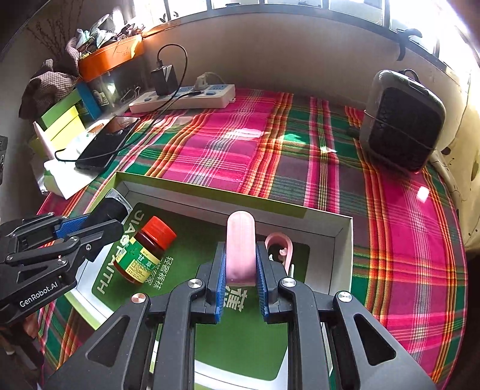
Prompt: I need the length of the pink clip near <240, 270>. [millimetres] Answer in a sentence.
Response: Physically, the pink clip near <240, 270> is about 48 mm in length.

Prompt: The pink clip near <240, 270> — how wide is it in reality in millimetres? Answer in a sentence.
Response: The physical width of the pink clip near <240, 270> comes out to 17 mm.

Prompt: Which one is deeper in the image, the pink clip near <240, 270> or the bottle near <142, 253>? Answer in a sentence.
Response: Of the bottle near <142, 253> and the pink clip near <240, 270>, the more remote from the camera is the bottle.

